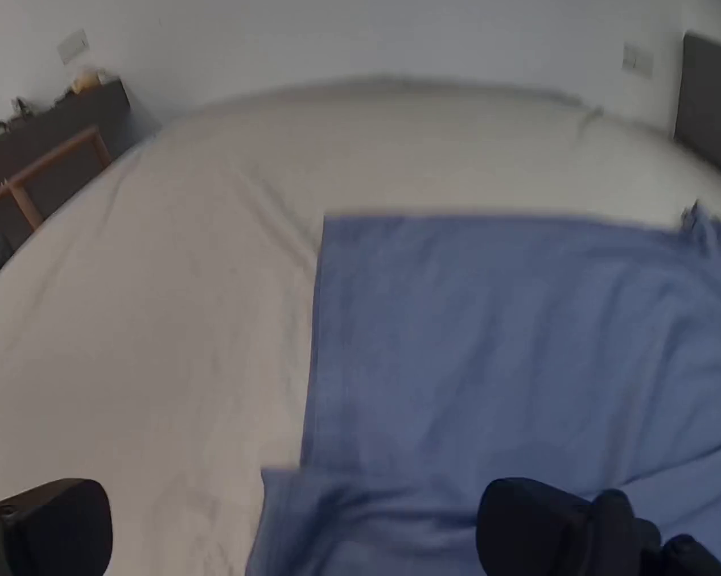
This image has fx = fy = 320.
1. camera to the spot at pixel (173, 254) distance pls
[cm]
Around 29.9 cm.
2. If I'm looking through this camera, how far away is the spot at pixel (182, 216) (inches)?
Looks like 14.1 in.
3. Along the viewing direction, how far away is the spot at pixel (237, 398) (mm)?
The depth is 182 mm.
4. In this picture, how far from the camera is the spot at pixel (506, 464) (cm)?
The camera is 15.2 cm from the spot at pixel (506, 464).
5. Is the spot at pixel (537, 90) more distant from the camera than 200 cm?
No
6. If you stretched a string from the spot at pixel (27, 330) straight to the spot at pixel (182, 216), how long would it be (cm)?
It's about 24.1 cm.
